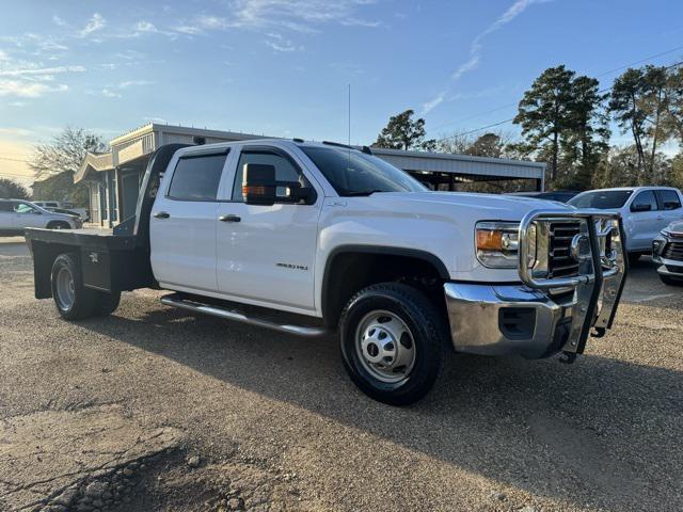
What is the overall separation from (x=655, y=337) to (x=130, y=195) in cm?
2620

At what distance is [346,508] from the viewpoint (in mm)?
2520

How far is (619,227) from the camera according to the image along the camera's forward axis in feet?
12.9

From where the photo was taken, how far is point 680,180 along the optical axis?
3469cm

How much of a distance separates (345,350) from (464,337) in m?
1.00

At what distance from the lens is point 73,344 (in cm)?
536

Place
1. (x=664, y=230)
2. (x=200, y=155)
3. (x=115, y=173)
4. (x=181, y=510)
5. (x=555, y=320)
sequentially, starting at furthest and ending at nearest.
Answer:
(x=115, y=173) > (x=664, y=230) > (x=200, y=155) > (x=555, y=320) > (x=181, y=510)

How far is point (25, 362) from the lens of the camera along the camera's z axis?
4.75 metres

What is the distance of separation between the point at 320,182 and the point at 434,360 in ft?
5.53

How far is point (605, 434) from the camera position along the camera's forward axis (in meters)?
3.32

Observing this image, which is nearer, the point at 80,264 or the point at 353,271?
the point at 353,271

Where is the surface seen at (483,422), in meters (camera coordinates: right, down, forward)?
(0.97, 1.14, 3.48)

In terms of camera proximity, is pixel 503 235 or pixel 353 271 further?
pixel 353 271

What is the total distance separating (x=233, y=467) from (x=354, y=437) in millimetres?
783

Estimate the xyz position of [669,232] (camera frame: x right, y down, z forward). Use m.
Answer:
(5.29, -0.39, 8.26)

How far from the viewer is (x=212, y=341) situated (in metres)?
5.43

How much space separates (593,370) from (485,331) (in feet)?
6.38

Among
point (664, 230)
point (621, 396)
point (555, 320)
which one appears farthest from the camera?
point (664, 230)

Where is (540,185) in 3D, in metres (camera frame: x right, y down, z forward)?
(11.07, -3.95, 28.52)

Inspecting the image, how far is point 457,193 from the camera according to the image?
3924mm

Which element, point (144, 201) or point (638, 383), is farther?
point (144, 201)

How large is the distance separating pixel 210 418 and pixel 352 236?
5.34ft

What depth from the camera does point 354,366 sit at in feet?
12.7
